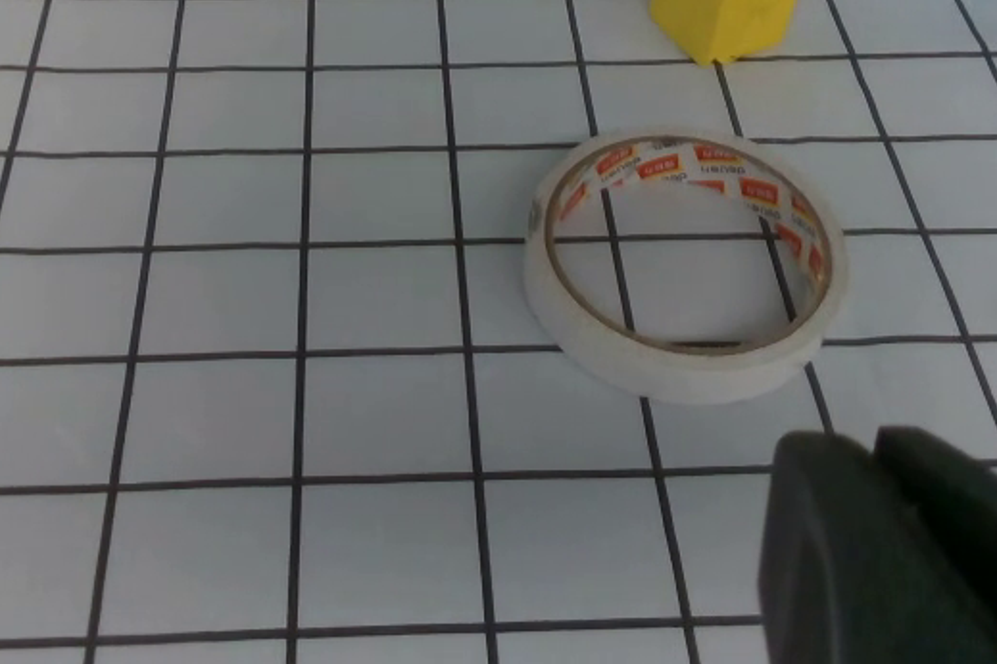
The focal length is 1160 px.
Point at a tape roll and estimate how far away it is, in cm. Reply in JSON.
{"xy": [730, 167], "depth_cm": 39.6}
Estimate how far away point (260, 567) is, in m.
0.314
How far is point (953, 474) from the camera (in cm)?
10.1
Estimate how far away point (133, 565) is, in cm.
31.4
